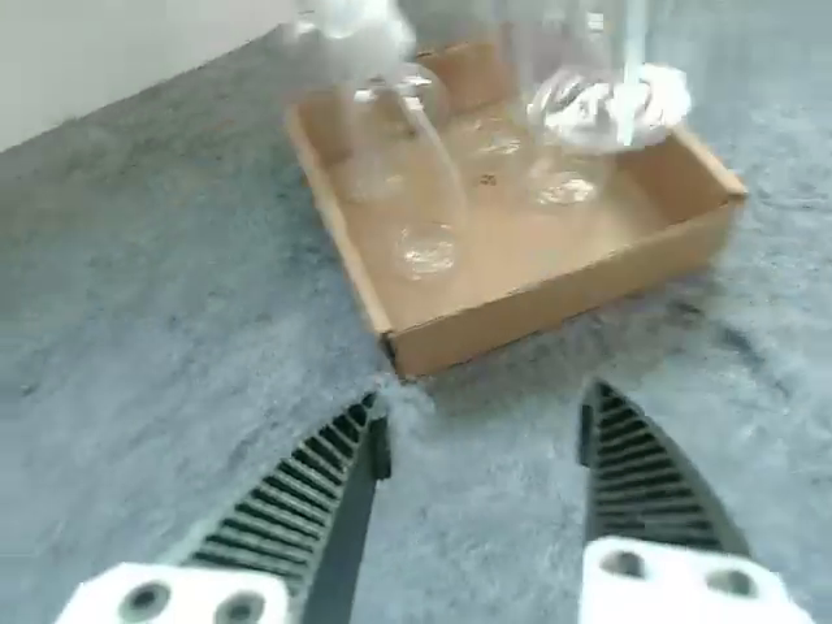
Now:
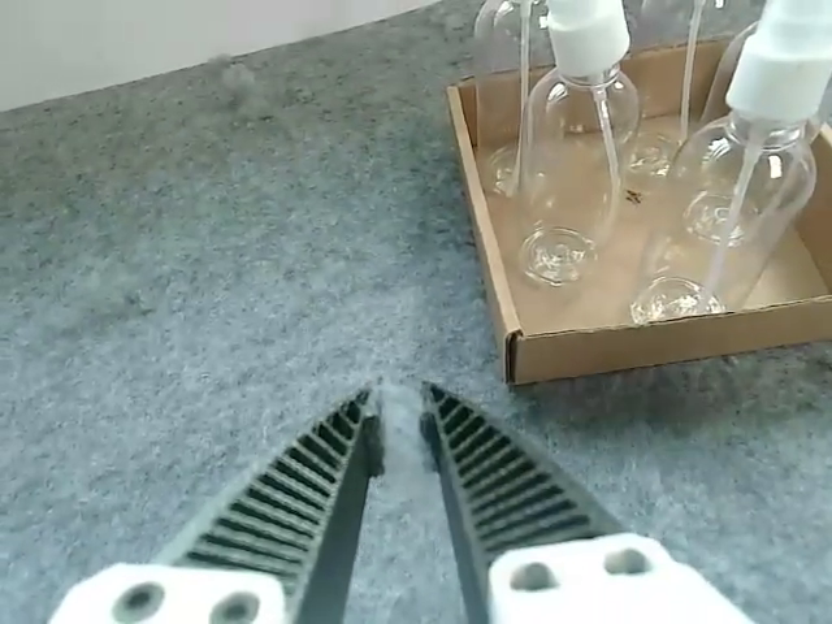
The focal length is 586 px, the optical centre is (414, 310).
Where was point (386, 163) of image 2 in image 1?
[252, 193]
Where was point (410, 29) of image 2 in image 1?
[257, 57]
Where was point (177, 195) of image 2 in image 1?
[50, 266]
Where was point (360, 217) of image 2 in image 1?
[233, 253]
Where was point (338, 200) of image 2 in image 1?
[209, 241]
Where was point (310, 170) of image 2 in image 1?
[176, 216]
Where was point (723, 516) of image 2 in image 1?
hidden
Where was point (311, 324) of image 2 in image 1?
[199, 368]
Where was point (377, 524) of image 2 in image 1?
hidden
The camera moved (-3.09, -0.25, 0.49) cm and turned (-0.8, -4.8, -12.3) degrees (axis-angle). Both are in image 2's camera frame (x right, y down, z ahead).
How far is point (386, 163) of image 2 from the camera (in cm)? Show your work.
In image 1: (252, 193)
Lens distortion: small
Without the rotation = (252, 193) rotated by (0.8, 4.8, 12.3) degrees = (332, 160)
Disparity in x = 332 - 386 = -54 px
Pixels from centre = 332 - 414 = -82 px
Depth = (focal length * move right - pixels from centre * move ahead) / disparity = (586 * (-3.09) - (-82) * 0.49) / (-54) = (-1810.74 - (-40.18)) / (-54) = -1770.56 / (-54) = 32.8 cm
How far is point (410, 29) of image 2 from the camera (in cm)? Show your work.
In image 1: (257, 57)
Lens distortion: small
Without the rotation = (257, 57) rotated by (0.8, 4.8, 12.3) degrees = (365, 29)
Disparity in x = 365 - 410 = -45 px
Pixels from centre = 365 - 414 = -49 px
Depth = (focal length * move right - pixels from centre * move ahead) / disparity = (586 * (-3.09) - (-49) * 0.49) / (-45) = (-1810.74 - (-24.01)) / (-45) = -1786.73 / (-45) = 39.7 cm
